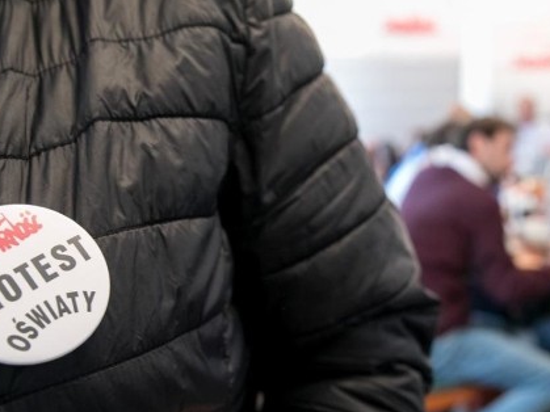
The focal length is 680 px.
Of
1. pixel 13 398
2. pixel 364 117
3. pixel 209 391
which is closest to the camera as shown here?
pixel 13 398

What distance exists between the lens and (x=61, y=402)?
0.39 metres

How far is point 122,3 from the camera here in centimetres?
48

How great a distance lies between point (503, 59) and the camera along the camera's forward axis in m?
6.79

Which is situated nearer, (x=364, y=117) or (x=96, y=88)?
(x=96, y=88)

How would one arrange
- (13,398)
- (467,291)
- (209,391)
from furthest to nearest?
(467,291), (209,391), (13,398)

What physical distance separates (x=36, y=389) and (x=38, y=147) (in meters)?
0.14

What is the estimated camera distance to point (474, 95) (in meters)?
7.19

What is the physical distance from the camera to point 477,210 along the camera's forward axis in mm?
2137

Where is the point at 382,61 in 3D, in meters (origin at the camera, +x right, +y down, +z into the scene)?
(0.88, -1.17, 5.60)

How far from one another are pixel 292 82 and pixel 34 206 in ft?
0.67

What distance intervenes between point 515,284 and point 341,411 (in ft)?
5.87

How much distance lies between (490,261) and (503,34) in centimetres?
523

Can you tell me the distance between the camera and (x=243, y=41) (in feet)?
1.62

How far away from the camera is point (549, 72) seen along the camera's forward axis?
6.76m

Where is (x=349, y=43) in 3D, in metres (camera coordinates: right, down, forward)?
(0.67, -1.42, 6.14)

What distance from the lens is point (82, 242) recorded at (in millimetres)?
402

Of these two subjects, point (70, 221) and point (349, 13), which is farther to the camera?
point (349, 13)

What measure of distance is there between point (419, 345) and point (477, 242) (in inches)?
66.3

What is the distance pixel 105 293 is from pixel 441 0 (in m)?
6.86

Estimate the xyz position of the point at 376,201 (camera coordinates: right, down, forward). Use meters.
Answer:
(0.08, 0.00, 0.55)

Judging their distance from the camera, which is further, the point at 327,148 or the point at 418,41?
the point at 418,41

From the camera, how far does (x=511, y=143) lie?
2.68 m
